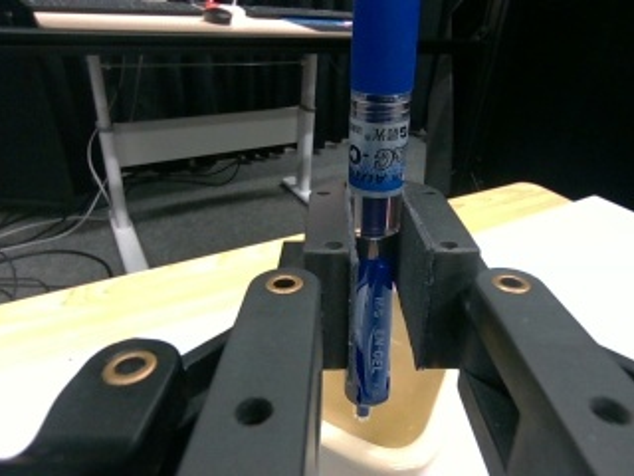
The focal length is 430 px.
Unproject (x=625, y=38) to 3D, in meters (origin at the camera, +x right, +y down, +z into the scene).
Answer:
(0.728, -0.471, 0.969)

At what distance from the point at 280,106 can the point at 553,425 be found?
2.18 meters

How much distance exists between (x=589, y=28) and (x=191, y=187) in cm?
159.0

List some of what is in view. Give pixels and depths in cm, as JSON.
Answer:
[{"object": "blue pen", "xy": [377, 149], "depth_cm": 7.8}]

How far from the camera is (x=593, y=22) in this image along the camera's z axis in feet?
3.41

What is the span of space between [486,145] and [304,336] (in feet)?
4.93

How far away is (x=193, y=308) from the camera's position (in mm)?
341

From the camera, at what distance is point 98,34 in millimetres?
821

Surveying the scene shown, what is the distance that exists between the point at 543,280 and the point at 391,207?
347 mm

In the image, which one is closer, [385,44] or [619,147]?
[385,44]

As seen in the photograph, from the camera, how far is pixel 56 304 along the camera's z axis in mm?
341

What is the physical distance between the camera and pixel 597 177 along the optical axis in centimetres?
108.1

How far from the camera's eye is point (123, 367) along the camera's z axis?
6.0 centimetres

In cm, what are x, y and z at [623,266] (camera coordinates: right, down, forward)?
(29.8, 2.8, 40.0)

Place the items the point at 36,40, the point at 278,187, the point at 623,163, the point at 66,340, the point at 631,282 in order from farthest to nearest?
the point at 278,187 > the point at 623,163 > the point at 36,40 > the point at 631,282 > the point at 66,340

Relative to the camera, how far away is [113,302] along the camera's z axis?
0.34 m

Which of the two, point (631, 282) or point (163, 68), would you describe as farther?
point (163, 68)

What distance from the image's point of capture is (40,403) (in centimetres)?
25.3
